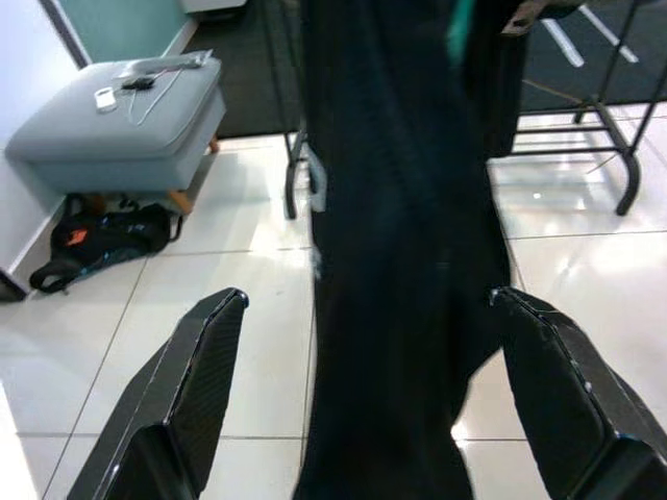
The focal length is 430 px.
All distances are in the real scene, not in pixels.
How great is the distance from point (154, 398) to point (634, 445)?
7.5 centimetres

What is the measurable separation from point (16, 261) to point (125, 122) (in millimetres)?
482

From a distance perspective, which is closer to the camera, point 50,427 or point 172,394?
point 172,394

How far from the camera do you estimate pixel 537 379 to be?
85 millimetres

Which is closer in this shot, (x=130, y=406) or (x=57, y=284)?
(x=130, y=406)

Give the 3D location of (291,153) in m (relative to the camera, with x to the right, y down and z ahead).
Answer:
(-0.138, -0.280, 1.250)

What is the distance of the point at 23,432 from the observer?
3.017ft

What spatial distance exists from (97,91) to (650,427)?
146.4cm

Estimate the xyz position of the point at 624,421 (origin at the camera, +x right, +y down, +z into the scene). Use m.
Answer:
(0.045, 0.027, 0.065)

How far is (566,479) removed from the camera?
0.246 feet

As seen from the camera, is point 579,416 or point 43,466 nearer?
point 579,416

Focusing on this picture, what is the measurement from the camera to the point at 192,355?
0.076 meters

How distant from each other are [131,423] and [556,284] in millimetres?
1196

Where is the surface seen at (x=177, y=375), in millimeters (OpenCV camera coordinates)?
(-28, 22, 73)

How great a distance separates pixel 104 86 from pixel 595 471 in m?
1.495

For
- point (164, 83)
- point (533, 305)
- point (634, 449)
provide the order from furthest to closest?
1. point (164, 83)
2. point (533, 305)
3. point (634, 449)

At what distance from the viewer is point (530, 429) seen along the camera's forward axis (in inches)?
3.38

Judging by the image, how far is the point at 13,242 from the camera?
112.2cm

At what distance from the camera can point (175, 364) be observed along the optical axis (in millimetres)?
75

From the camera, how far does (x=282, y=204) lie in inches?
51.93

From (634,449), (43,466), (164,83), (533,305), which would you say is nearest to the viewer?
(634,449)

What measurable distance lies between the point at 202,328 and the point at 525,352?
0.223ft

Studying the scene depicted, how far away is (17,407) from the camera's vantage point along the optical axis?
3.113 feet
